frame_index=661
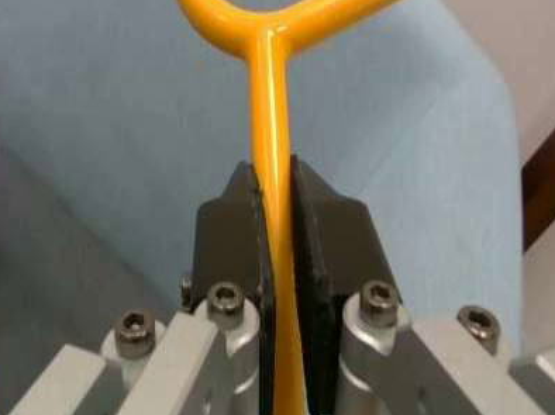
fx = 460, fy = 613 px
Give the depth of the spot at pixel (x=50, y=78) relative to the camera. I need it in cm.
It's roughly 51.1 cm from the lens.

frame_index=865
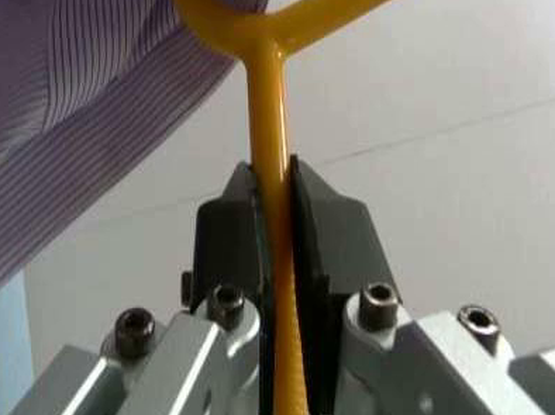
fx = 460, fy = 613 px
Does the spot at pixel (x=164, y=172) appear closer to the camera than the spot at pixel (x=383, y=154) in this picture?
Yes.

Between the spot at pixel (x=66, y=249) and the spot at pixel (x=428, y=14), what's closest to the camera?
The spot at pixel (x=66, y=249) is the nearer one.

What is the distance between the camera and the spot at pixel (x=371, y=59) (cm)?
Somewhere near 85.1 cm.

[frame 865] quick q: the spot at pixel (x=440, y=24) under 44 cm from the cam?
No.

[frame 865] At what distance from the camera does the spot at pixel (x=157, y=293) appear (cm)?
62.7 cm, roughly.

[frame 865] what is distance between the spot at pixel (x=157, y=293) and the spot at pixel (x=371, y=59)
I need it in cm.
roughly 50.0 cm

